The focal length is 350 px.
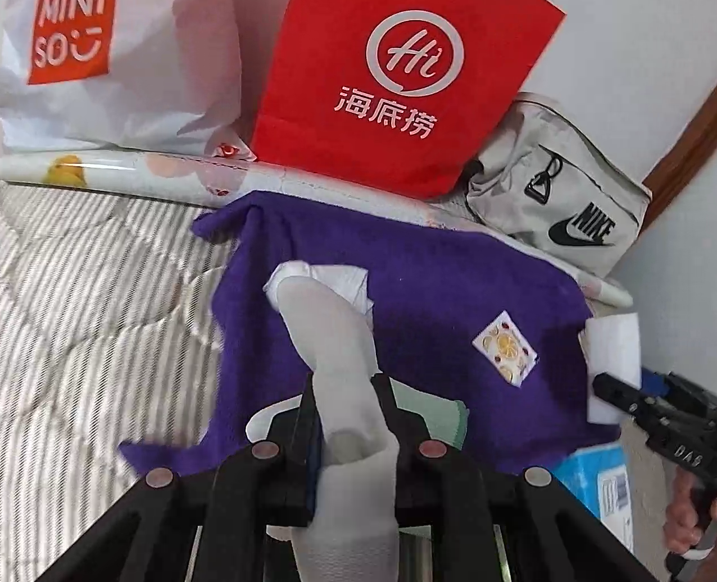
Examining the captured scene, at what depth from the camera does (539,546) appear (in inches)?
1.73

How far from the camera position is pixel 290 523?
6.3cm

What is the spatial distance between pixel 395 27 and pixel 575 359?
0.35 meters

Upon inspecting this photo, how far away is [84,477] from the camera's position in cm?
12.5

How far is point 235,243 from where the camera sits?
25.4 centimetres

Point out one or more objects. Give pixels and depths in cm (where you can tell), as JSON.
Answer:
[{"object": "grey-striped quilt", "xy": [42, 311]}, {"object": "small patterned card", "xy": [507, 347], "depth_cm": 29.8}, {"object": "white Miniso bag", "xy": [99, 46]}, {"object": "pale glove", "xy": [345, 355]}]

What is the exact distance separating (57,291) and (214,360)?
0.13 metres

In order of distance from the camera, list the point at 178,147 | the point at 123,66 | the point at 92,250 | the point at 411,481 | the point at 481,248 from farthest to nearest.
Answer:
the point at 481,248
the point at 178,147
the point at 92,250
the point at 123,66
the point at 411,481

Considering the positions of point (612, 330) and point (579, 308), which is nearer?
point (612, 330)

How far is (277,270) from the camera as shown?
0.23 metres

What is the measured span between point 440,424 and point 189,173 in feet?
0.80

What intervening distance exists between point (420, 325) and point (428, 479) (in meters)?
0.21

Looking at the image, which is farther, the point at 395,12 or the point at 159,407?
the point at 395,12

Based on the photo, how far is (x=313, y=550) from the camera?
60 mm

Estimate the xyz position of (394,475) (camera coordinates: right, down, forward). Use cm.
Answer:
(0.9, 4.3, 7.3)

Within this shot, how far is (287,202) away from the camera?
24.9 cm

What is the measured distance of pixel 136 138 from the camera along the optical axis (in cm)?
21.2

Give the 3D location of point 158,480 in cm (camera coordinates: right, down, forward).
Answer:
(-4.6, 4.3, 6.0)
